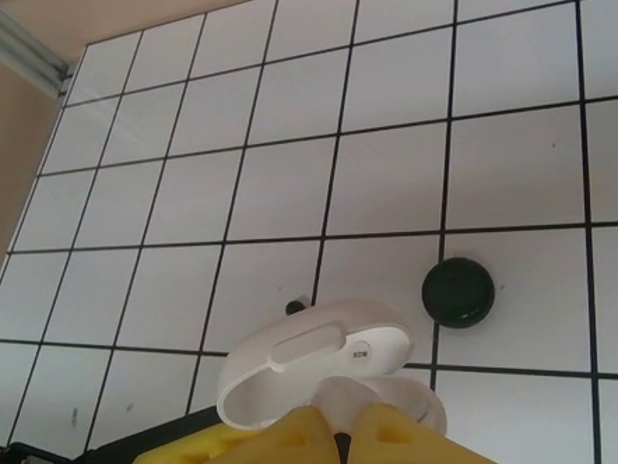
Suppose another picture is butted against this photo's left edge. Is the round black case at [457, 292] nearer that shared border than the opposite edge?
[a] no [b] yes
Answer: a
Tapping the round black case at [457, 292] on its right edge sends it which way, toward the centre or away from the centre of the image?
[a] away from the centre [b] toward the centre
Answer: b
